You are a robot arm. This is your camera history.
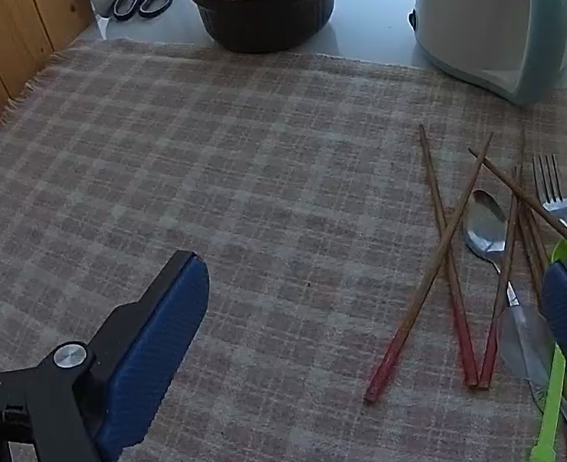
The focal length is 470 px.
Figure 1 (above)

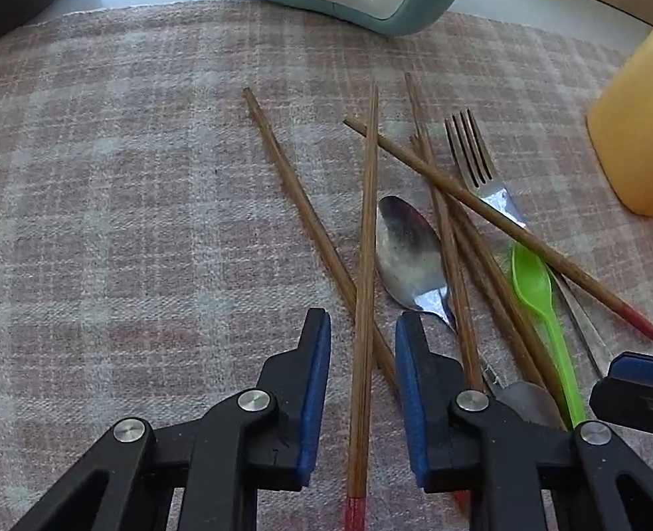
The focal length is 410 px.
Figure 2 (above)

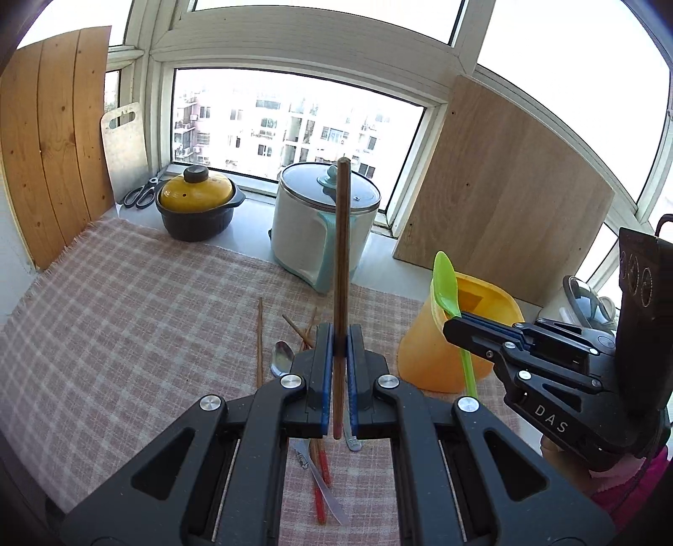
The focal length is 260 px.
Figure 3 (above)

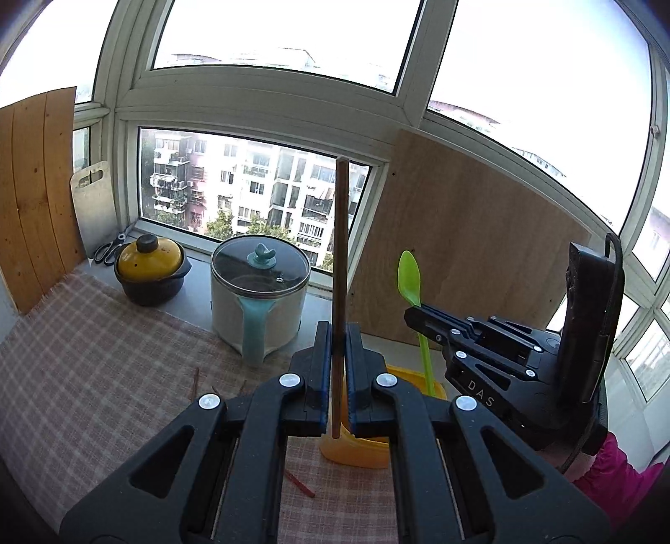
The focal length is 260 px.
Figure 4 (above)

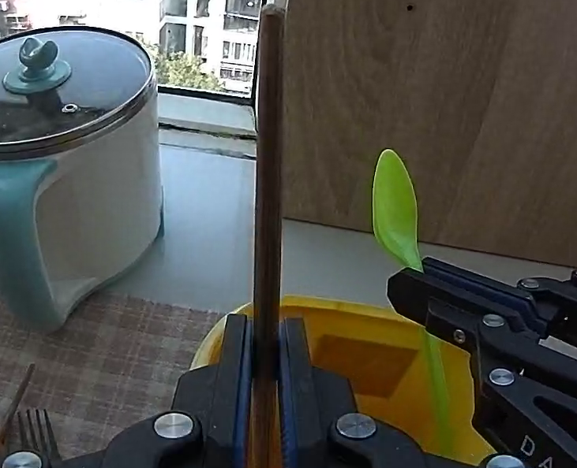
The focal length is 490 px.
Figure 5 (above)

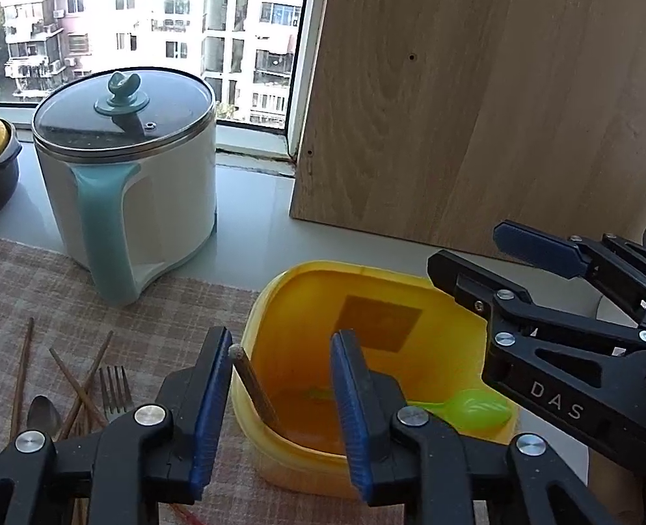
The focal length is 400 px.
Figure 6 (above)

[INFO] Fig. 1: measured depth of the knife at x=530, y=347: 261 mm
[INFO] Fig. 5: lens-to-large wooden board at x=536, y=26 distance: 321 mm
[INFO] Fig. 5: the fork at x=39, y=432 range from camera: 270 mm
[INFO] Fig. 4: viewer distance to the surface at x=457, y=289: 490 mm
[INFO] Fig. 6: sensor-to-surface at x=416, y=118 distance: 381 mm
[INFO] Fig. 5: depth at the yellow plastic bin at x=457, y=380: 237 mm
